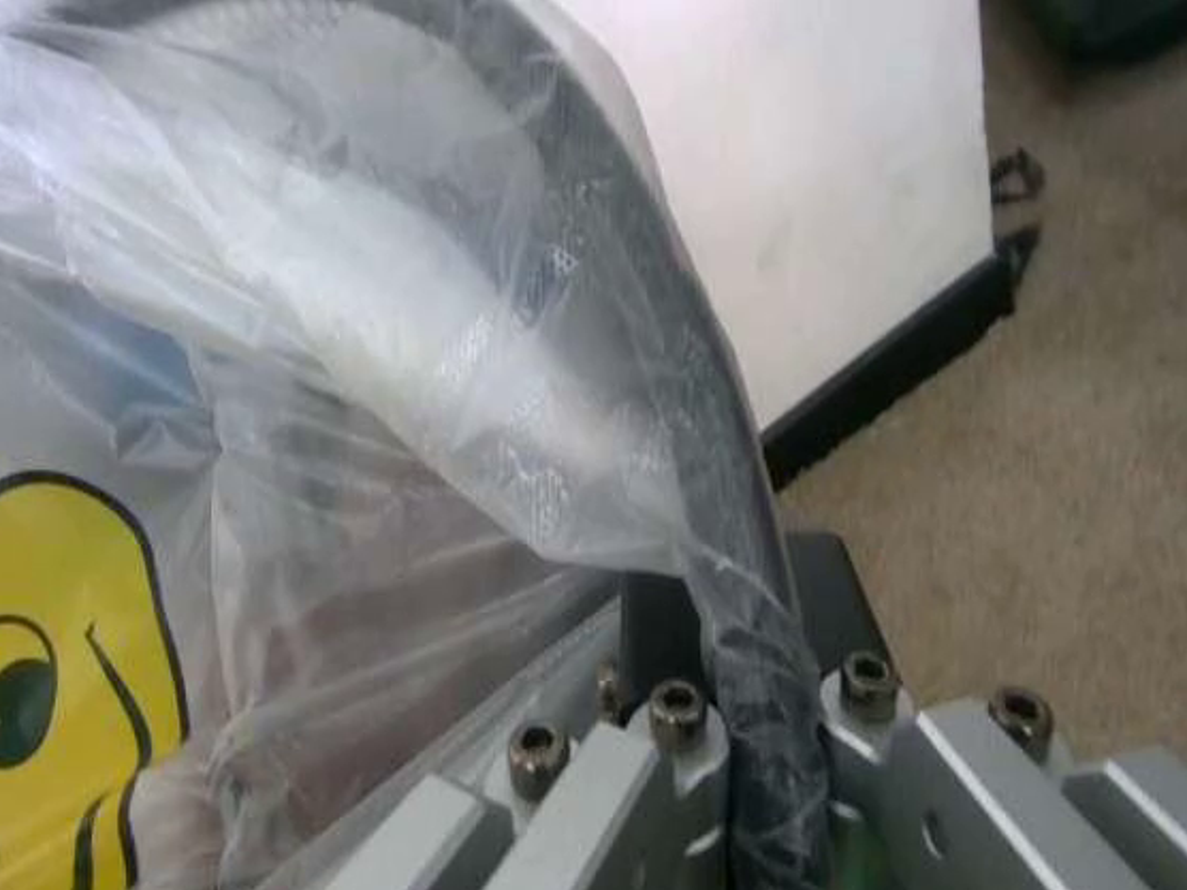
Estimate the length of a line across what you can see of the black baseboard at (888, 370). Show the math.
True size ~ 4.6 cm
Edges: (871, 348), (904, 392)
Size in the image = sqrt((904 - 871)**2 + (392 - 348)**2) = 55 px
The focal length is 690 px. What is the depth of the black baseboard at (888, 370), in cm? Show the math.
Distance = focal length * true size / size in the image = 690 * 4.6 / 55 = 57.7 cm
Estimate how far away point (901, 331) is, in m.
0.550
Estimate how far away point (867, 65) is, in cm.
44.7
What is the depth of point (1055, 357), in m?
0.535
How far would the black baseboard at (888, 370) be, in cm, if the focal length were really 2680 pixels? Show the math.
Distance = focal length * true size / size in the image = 2680 * 4.6 / 55 = 224.1 cm
